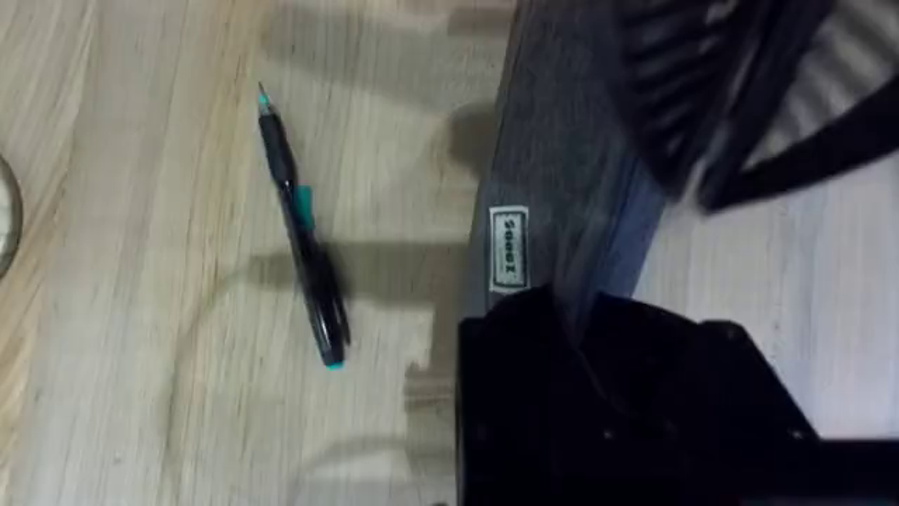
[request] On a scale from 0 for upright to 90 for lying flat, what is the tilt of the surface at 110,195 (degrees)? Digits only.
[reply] 90
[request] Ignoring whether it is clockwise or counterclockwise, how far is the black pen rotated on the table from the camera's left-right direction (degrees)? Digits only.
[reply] 72
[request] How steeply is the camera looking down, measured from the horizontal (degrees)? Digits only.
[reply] 84
